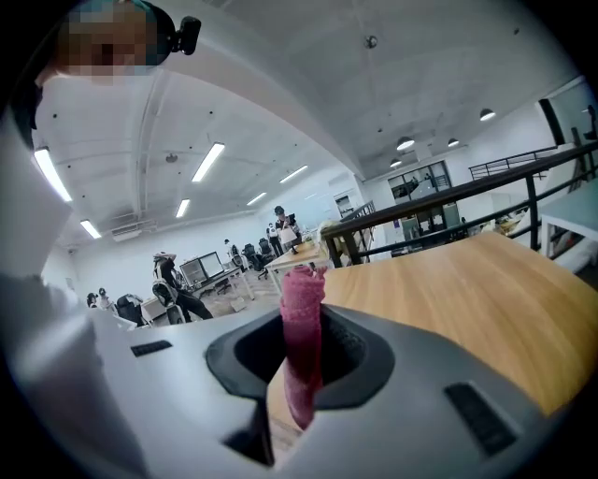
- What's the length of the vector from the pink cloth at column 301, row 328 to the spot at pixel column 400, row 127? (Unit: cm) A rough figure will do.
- About 600 centimetres, straight-line.
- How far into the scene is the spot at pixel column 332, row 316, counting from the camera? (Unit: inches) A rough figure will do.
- 3 inches.
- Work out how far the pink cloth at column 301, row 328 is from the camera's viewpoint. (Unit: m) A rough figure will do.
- Roughly 0.08 metres.
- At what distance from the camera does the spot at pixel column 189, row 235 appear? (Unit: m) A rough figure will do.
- 4.25 metres, roughly.
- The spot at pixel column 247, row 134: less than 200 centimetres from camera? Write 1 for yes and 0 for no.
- 0
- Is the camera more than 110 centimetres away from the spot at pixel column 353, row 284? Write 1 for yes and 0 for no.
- 0
